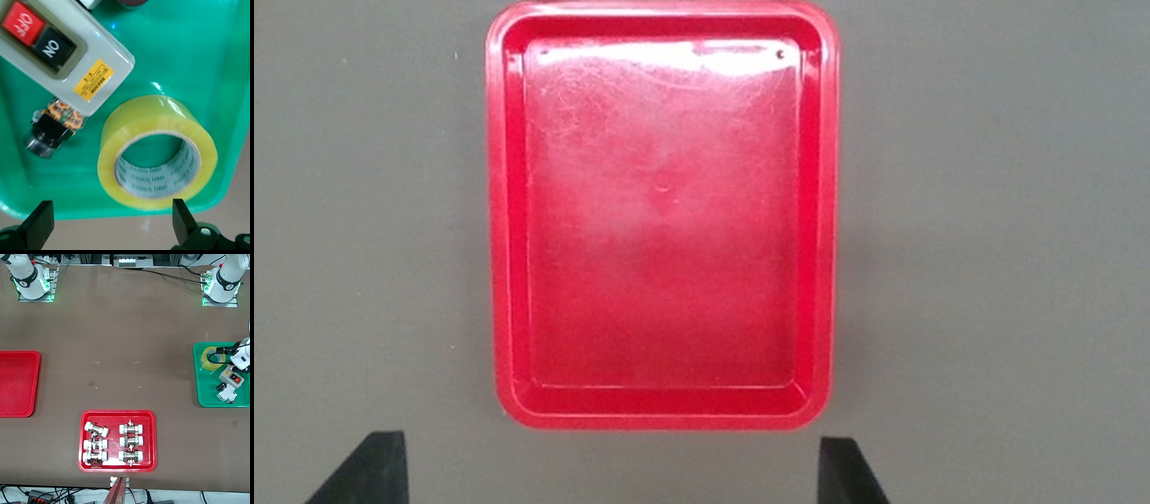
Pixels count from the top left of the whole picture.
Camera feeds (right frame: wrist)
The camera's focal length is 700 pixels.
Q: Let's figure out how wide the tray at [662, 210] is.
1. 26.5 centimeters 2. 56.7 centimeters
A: 1.
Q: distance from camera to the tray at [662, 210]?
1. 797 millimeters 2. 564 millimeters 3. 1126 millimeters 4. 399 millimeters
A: 2.
